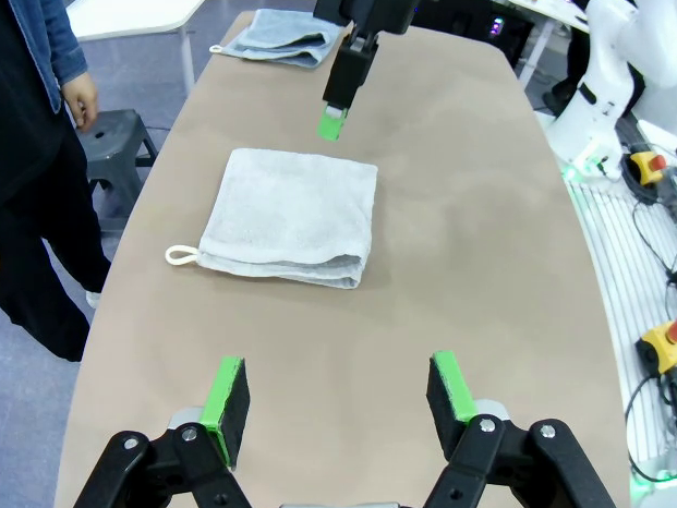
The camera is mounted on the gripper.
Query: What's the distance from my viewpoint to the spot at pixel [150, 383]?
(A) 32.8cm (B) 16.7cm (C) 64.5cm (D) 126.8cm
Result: (A)
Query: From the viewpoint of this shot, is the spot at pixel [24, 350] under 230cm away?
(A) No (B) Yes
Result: (B)
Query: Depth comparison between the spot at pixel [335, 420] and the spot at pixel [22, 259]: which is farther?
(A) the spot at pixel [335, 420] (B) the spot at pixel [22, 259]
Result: (B)
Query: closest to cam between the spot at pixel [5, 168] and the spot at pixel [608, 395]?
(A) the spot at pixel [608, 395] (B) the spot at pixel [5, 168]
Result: (A)
